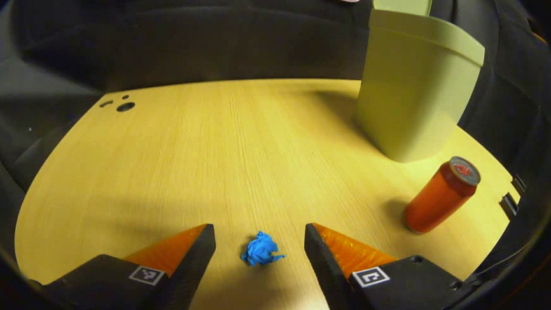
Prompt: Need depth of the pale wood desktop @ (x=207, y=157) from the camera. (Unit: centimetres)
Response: 30.2

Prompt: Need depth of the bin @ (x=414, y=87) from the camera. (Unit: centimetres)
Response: 24.9

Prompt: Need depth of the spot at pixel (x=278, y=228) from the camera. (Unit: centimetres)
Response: 22.3

